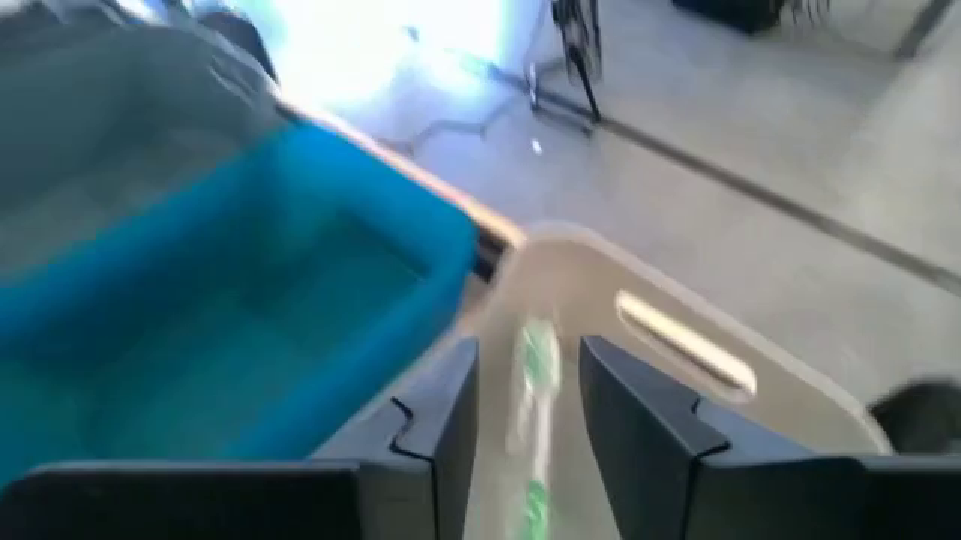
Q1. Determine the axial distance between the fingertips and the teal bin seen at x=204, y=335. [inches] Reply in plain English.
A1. 4.9 inches forward.

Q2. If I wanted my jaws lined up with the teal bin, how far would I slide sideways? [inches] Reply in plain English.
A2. 6.2 inches to the left, approximately.

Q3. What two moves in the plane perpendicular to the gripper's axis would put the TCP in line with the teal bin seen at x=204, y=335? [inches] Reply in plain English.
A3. It's 6.2 inches to the left and 2.5 inches down in the gripper's frame.

